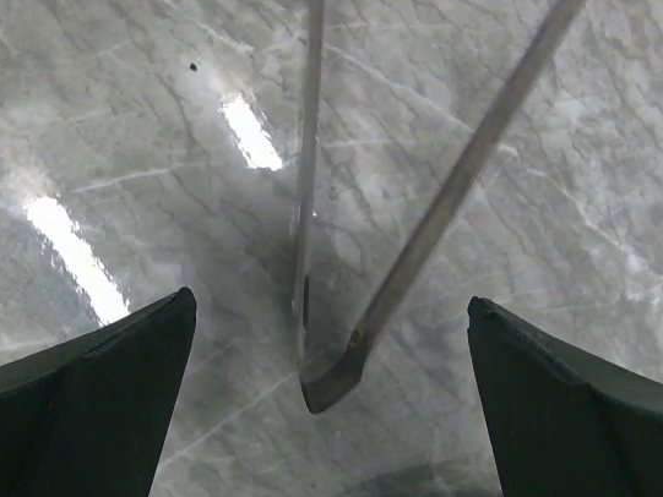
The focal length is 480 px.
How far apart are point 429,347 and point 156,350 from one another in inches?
4.16

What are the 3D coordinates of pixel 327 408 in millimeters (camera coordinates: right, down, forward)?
(-1, 61, 183)

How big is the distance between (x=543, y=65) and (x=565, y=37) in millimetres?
14

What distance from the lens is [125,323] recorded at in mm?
115

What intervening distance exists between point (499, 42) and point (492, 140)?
37 mm

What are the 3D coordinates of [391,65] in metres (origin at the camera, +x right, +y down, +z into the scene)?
(0.022, -0.067, 0.173)

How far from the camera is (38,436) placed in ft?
0.256

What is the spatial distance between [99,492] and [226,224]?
0.308ft

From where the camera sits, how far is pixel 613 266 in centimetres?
19.6

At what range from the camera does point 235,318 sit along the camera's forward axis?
0.174 meters

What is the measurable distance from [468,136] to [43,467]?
0.162 m

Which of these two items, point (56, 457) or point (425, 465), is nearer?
point (56, 457)

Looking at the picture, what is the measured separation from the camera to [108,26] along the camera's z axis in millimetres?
158

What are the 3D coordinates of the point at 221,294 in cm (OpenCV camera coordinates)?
(-3.9, 1.6, 17.3)

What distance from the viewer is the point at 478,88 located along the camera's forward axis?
0.587ft

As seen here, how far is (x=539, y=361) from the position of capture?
9.2 cm

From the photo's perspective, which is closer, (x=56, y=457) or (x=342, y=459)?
(x=56, y=457)

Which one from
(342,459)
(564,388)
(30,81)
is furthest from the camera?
(342,459)

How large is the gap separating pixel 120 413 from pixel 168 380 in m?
0.026

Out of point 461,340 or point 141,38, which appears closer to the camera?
point 141,38

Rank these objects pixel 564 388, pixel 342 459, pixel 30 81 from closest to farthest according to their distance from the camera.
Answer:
1. pixel 564 388
2. pixel 30 81
3. pixel 342 459

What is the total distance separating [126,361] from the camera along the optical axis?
0.351 feet

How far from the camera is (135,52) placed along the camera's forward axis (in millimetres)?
160
